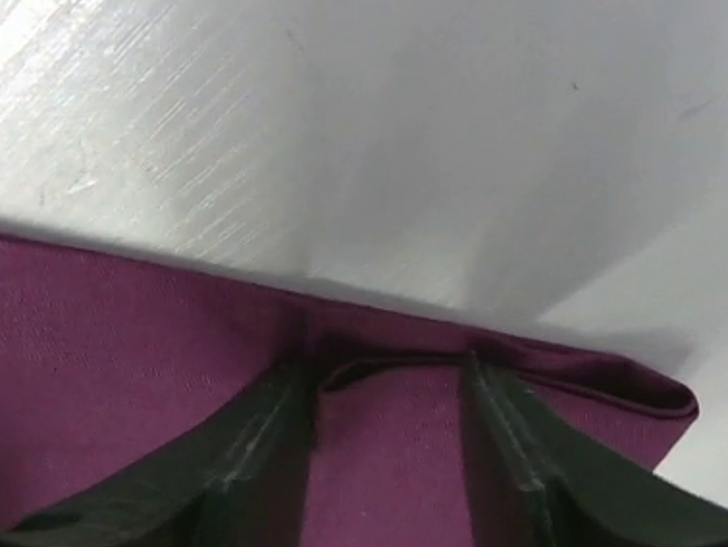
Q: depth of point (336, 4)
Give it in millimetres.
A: 108 millimetres
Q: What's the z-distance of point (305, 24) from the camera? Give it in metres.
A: 0.11 metres
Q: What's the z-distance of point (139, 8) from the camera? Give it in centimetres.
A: 11 centimetres
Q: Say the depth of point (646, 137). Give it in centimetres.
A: 13 centimetres
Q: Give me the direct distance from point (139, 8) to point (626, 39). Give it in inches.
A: 3 inches
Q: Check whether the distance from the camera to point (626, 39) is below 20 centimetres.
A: yes
